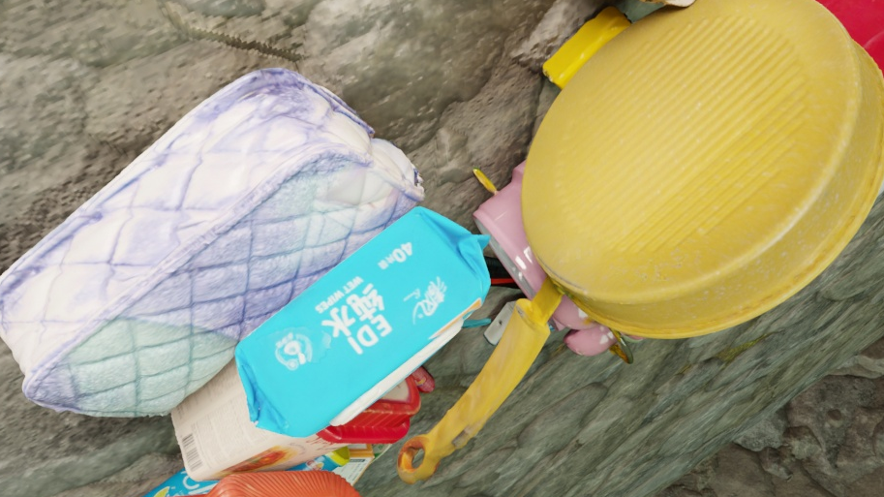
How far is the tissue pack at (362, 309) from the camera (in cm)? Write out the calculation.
Edges: (250, 419), (483, 235)
Real size ≈ 15.2 cm
Size in the image = sqrt((483 - 250)^2 + (419 - 235)^2) = 297 px
Focal length ≈ 890 px
Distance = focal length * real size / size in the image = 890 * 15.2 / 297 = 45.5 cm
